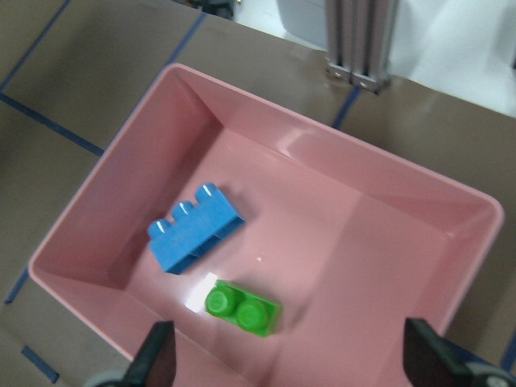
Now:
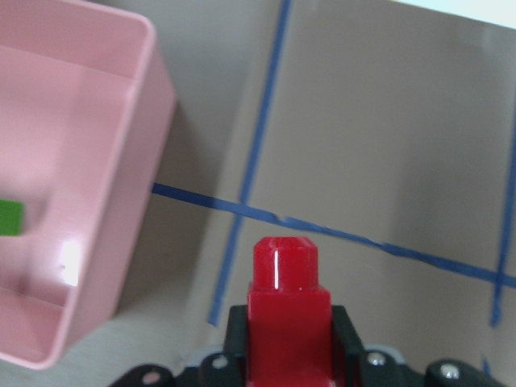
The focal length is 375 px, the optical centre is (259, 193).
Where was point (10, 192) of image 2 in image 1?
[273, 292]
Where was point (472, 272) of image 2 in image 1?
out of view
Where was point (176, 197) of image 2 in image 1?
hidden
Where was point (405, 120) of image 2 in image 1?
out of view
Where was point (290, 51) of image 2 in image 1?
out of view
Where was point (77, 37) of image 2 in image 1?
[384, 181]
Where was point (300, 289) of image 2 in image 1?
out of view
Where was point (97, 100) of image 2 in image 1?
[368, 227]
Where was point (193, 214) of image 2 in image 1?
hidden
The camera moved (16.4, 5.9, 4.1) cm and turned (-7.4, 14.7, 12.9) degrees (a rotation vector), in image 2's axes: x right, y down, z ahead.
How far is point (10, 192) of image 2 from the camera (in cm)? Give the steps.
In image 1: (273, 292)
Lens distortion: small
Without the rotation = (273, 292) rotated by (7.4, -14.7, -12.9) degrees = (193, 248)
Parallax in x = 193 - 10 = 183 px
Pixels from centre = 193 - 259 = -66 px
Depth = (focal length * move right - pixels from centre * move ahead) / parallax = (375 * 16.4 - (-66) * 4.1) / 183 = (6150 - (-270.6)) / 183 = 6420.6 / 183 = 35.1 cm
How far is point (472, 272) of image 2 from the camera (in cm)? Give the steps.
In image 1: out of view, so can't triangulate
Estimated depth ≈ 32.7 cm
